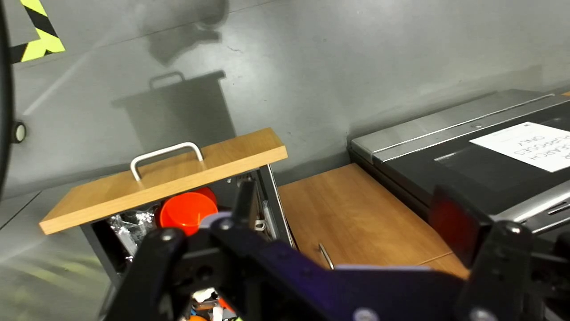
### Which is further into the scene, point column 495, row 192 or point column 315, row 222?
point column 315, row 222

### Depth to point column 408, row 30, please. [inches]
51.2 in

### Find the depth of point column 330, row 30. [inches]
48.7 in

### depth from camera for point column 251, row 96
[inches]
49.4 in

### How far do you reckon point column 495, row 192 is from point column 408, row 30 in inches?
31.0 in

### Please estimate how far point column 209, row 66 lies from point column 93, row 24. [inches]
15.3 in

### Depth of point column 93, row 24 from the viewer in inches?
42.4 in

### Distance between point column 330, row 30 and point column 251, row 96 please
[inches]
15.3 in

